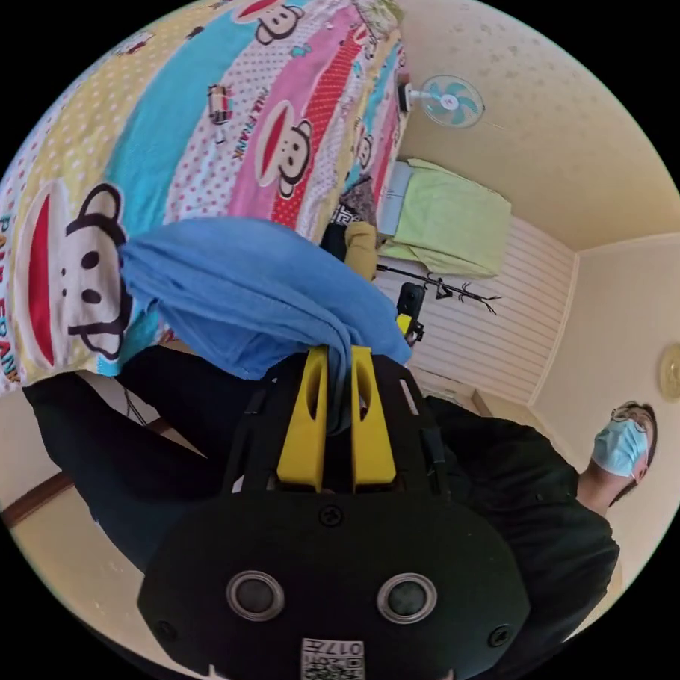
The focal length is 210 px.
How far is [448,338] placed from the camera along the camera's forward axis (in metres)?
2.332

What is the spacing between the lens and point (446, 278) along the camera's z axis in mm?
2081

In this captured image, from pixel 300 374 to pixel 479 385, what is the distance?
9.794 feet

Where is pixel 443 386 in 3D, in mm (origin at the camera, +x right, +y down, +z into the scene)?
(1369, 605, 2534)

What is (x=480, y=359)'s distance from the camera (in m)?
2.273

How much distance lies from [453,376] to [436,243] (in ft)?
5.366

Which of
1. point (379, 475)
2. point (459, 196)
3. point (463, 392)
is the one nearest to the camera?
point (379, 475)

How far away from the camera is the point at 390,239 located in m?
1.918

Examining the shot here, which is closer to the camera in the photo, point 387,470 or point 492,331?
point 387,470

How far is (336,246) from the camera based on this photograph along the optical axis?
649 mm

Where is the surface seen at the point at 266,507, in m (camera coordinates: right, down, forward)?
(-0.020, 0.045, 0.044)

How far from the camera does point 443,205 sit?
165.1 cm

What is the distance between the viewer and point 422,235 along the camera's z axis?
1784 mm

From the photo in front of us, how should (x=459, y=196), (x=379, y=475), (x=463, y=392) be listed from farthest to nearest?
(x=463, y=392) > (x=459, y=196) > (x=379, y=475)

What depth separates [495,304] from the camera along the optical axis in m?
2.050

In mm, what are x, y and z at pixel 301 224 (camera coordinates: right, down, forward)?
(-101, -303, 502)

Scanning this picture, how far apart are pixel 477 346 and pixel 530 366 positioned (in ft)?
2.948

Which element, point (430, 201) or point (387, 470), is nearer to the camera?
point (387, 470)

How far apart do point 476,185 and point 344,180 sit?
1.939m

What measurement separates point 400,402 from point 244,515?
0.232 ft

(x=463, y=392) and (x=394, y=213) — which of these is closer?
(x=394, y=213)

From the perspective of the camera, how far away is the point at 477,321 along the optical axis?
2.167 m
